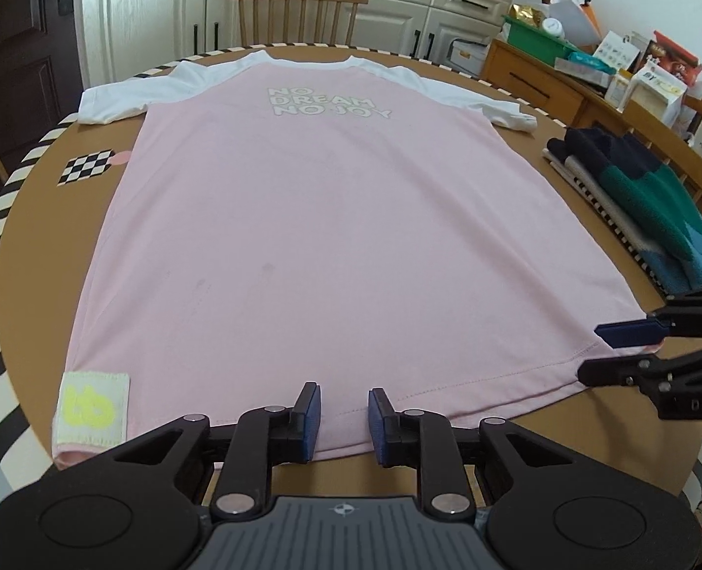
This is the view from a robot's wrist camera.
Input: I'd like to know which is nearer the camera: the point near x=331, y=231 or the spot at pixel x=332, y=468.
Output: Looking at the point near x=331, y=231 and the spot at pixel x=332, y=468, what sits nearer the lens is the spot at pixel x=332, y=468.
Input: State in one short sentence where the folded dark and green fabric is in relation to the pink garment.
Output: The folded dark and green fabric is to the right of the pink garment.
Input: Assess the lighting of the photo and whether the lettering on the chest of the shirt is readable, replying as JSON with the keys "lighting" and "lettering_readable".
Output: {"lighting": "bright enough to see the scene clearly", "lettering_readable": true}
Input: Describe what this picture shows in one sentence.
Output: A pink shirt with white sleeves lies spread flat on a round brown table, with black gripper jaws in the foreground and a stack of folded cloth to the right.
